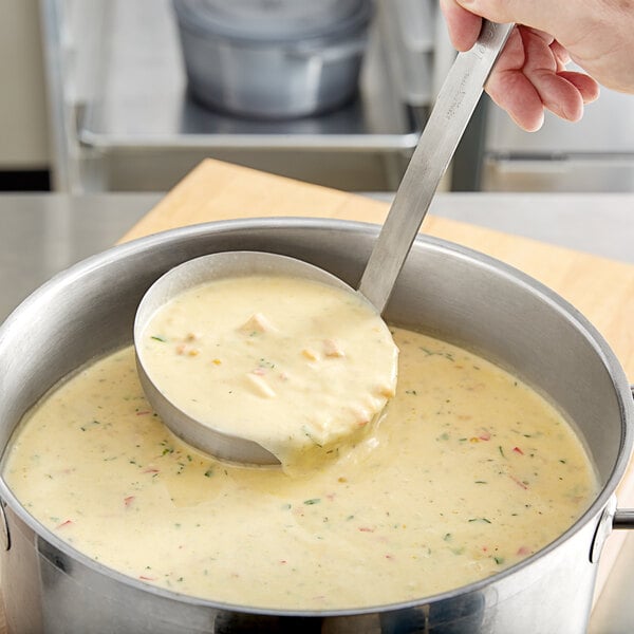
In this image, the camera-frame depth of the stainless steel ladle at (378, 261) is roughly 34.3 inches.
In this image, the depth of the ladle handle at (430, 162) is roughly 33.0 inches.
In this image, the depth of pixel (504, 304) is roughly 35.2 inches.
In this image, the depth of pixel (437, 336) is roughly 37.2 inches.
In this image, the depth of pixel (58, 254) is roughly 42.2 inches.
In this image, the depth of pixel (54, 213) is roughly 43.8 inches.
